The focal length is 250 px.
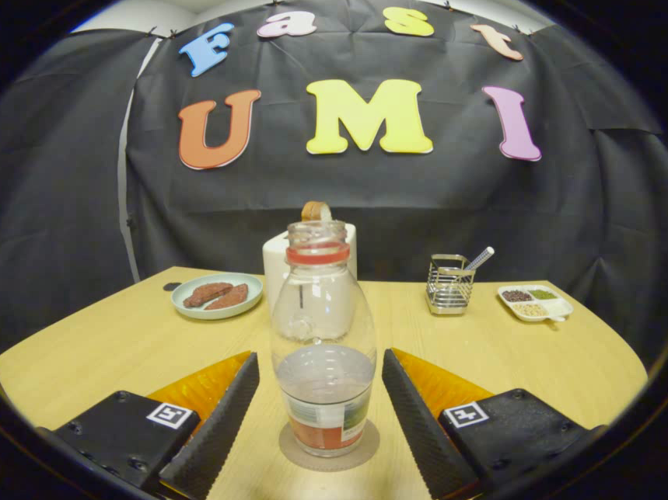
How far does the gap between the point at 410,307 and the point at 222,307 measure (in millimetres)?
342

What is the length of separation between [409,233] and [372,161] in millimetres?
232

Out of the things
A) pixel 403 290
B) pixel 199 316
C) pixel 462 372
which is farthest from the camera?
pixel 403 290

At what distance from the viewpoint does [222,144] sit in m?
0.678

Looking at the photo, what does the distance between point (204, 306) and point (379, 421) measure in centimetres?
40.0

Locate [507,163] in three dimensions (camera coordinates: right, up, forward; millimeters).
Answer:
(483, 278, 549)

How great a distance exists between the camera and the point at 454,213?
0.601m

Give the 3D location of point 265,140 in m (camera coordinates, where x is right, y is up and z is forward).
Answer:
(-0.192, 0.365, 0.652)

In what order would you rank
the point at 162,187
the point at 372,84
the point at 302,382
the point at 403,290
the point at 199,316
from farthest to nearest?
the point at 162,187 > the point at 372,84 > the point at 403,290 > the point at 199,316 > the point at 302,382

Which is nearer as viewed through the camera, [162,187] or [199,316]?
[199,316]

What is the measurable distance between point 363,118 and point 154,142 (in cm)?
76.9

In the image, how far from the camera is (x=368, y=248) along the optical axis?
650 millimetres

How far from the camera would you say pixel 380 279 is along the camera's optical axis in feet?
2.169

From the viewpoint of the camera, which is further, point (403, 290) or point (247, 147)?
point (247, 147)

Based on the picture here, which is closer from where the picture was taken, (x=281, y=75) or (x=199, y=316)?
(x=199, y=316)

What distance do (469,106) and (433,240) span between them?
0.472m

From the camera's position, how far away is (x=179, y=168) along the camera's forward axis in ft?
2.329

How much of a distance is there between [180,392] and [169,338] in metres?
0.346

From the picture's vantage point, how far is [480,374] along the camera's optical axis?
0.818ft

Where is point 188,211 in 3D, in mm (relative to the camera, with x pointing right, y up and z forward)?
(-466, 147, 720)

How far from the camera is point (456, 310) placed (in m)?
0.394

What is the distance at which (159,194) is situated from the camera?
732 mm

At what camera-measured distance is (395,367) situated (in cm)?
12.4
